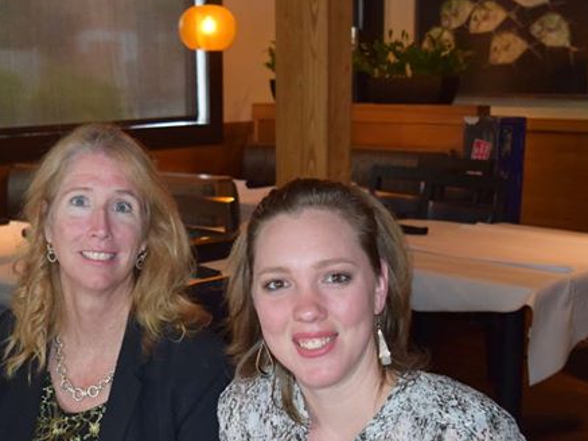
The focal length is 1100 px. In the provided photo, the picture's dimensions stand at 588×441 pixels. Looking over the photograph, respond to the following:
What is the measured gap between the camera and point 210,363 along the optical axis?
1.90 m

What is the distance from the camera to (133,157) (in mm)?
2075

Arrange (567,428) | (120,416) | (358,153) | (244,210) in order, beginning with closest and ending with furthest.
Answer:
(120,416), (567,428), (244,210), (358,153)

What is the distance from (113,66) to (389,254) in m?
6.04

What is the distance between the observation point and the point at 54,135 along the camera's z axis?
23.1ft

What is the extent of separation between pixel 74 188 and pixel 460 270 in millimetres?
2222

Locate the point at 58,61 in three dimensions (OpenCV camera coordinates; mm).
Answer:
(-1528, -1037, 7067)

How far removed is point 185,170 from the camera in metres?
7.98

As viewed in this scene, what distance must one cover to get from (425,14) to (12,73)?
4.19 m

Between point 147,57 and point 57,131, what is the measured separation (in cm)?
95

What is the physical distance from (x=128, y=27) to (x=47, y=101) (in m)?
0.88

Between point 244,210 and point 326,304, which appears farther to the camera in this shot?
point 244,210

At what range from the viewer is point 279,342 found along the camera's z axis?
5.10ft

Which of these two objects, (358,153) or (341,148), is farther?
(358,153)

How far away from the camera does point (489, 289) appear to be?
3.81m

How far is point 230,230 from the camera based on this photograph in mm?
4748

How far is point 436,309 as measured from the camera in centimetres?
406

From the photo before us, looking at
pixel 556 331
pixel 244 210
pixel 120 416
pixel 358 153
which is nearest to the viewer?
pixel 120 416

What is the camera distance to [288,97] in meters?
4.48

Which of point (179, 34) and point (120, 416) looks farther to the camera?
point (179, 34)

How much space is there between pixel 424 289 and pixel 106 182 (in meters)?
2.15

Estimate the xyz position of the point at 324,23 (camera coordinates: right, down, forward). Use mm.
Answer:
(116, -763, 4325)

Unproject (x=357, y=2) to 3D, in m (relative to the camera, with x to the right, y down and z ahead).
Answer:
(0.54, -1.90, 9.73)
